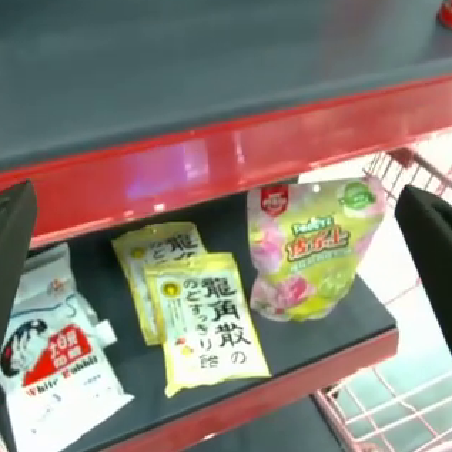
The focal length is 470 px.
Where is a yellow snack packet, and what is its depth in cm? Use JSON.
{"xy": [211, 348], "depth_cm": 58.0}
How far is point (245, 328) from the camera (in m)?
0.606
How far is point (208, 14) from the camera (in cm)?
34.9
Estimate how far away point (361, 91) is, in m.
0.280
